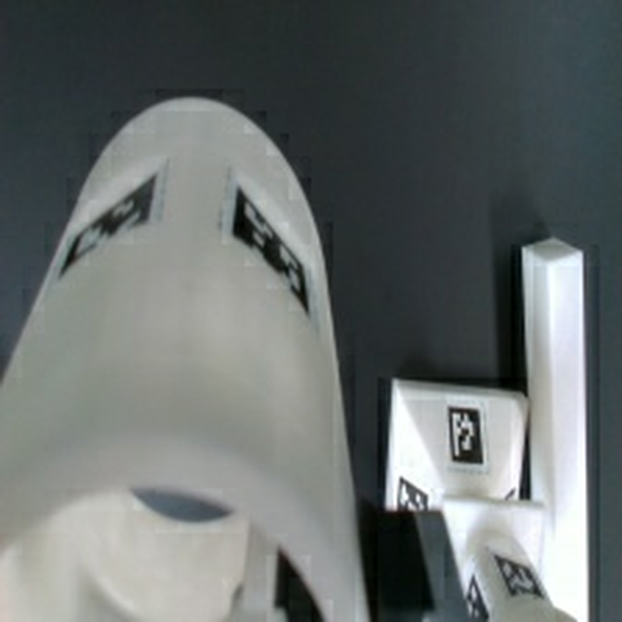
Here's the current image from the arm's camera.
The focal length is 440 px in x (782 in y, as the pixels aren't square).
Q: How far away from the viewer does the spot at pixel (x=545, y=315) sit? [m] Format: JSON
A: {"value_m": 0.258}
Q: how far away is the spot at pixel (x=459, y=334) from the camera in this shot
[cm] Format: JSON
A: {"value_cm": 28.6}
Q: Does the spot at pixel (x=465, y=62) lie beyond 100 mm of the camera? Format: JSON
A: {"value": true}
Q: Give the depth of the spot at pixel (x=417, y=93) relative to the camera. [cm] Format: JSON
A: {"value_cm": 26.6}
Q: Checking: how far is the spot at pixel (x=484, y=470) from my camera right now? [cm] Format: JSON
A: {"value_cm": 28.2}
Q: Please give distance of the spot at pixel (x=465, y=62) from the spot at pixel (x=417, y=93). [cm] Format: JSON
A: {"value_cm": 3.0}
